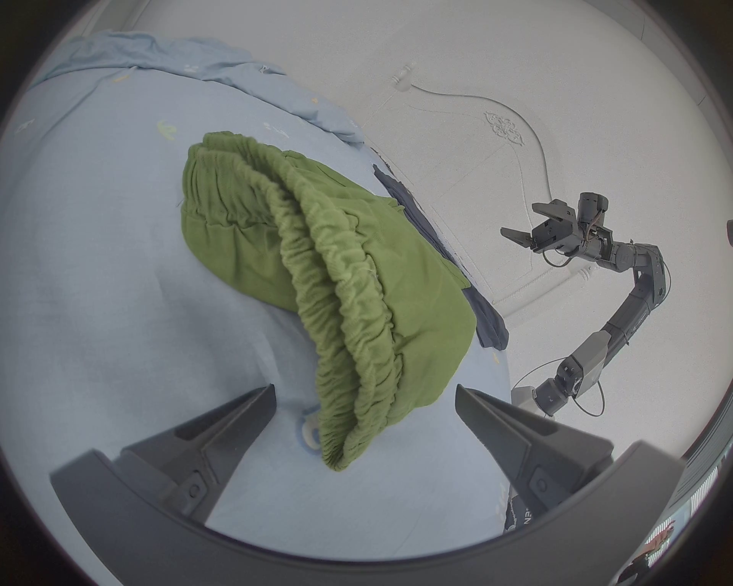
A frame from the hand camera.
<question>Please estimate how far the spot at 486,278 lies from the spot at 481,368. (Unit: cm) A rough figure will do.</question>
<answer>60cm</answer>
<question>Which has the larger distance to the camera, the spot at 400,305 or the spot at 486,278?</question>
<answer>the spot at 486,278</answer>
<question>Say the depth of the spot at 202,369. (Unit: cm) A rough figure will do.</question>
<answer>7cm</answer>
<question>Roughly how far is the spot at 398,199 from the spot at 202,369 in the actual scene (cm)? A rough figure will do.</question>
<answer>58cm</answer>
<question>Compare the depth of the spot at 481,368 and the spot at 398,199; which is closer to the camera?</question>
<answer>the spot at 481,368</answer>
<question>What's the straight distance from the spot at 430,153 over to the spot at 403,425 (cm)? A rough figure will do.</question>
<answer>106cm</answer>
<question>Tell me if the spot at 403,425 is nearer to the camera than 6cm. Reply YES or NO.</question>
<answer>NO</answer>
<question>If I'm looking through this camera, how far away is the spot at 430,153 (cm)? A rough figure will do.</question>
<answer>80cm</answer>
